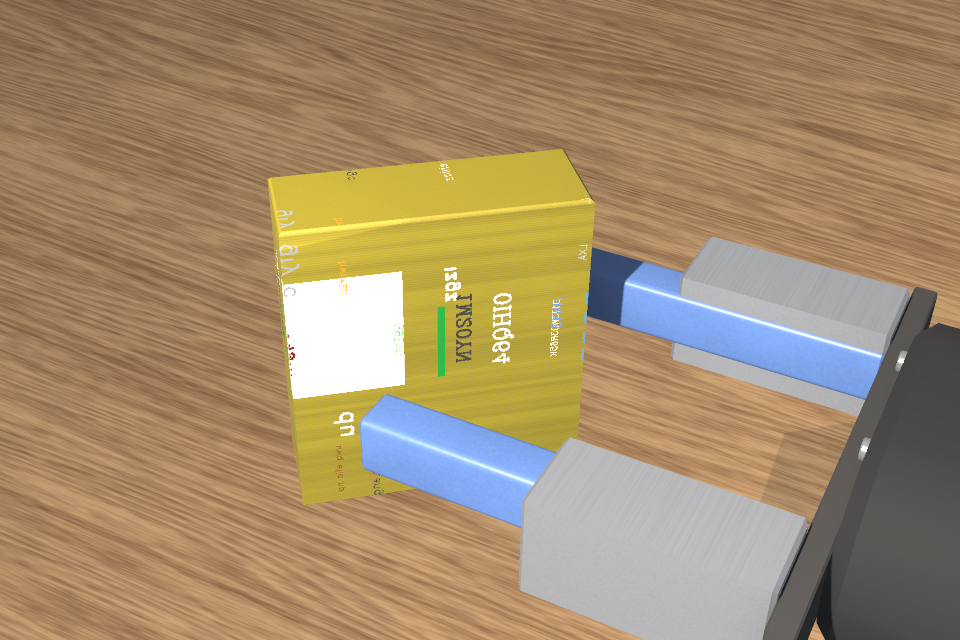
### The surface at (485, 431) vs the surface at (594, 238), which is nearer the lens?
It's the surface at (485, 431).

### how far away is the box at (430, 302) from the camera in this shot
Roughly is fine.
It's about 31 cm away.

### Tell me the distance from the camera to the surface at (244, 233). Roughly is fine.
I'd say 187 cm.

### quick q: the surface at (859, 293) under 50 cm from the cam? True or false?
true

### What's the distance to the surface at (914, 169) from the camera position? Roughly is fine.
That's 192 cm.

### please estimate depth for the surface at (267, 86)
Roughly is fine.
That's 206 cm.

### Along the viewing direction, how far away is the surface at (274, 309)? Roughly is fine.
It's 179 cm away.

